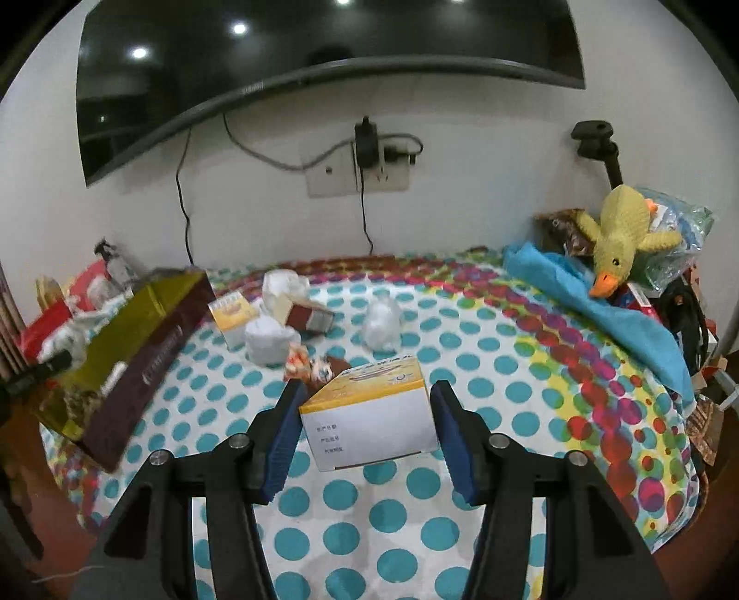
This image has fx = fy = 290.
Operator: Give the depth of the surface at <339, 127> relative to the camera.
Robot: ~38.2 centimeters.
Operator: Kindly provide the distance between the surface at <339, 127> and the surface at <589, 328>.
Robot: ~46.0 centimeters.
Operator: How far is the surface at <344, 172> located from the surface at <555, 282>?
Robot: ~35.6 centimeters.
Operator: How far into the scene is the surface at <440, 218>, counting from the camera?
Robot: ~45.6 centimeters.
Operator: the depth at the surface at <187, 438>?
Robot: ~20.8 centimeters.
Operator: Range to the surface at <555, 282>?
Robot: ~30.3 centimeters.
